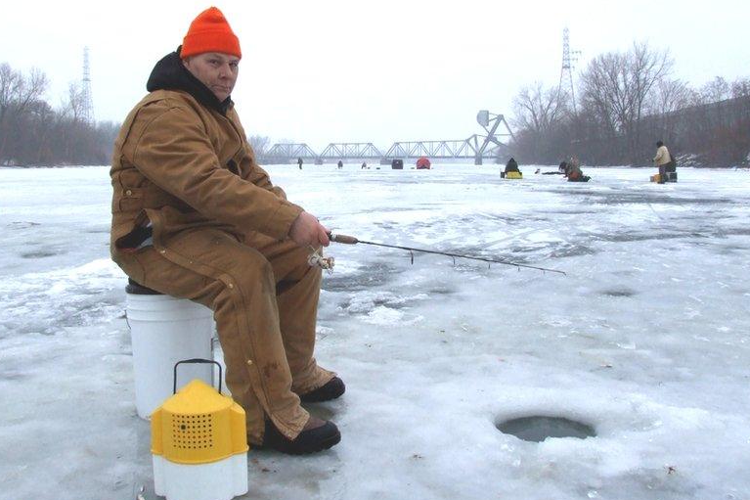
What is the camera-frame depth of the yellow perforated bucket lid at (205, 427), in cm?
203.9
